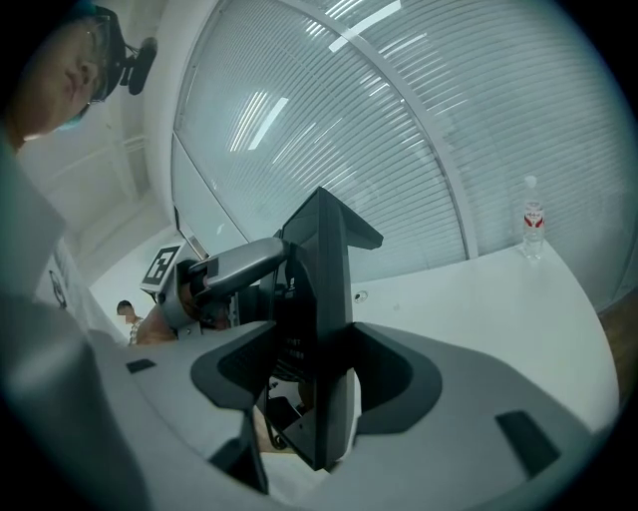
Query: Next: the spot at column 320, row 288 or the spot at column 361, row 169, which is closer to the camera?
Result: The spot at column 320, row 288.
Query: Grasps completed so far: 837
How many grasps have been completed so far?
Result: So far, 837 grasps have been completed.
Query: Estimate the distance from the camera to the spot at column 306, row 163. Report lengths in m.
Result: 0.522 meters.
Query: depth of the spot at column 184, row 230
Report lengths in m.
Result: 2.004 meters.
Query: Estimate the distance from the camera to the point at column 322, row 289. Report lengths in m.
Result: 0.102 meters.
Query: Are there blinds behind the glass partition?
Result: Yes, horizontal blinds cover much of the area behind the glass.
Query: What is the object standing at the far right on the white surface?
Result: It's a clear plastic bottle with a red and white label.
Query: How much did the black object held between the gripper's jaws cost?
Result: I can't tell from the photo what it cost.
